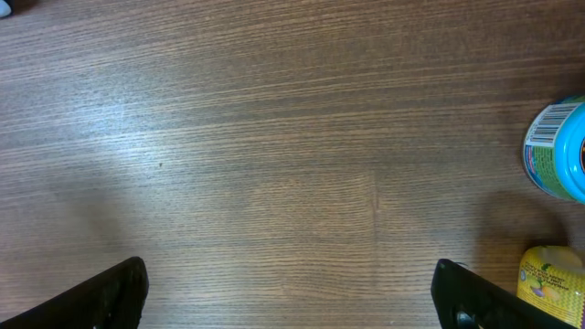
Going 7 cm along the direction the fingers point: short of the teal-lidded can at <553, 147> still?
yes
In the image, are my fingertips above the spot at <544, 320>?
Yes.
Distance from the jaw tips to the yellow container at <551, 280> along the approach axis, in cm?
Around 6.2 cm forward.
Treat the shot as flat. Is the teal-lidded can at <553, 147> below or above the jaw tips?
In the shot, the teal-lidded can at <553, 147> is above the jaw tips.
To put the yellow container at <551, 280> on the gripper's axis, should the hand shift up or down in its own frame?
Move down.
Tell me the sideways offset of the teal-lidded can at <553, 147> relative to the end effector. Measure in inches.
Maybe 6.3 in right.
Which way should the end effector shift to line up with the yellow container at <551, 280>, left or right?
Right, no doubt.
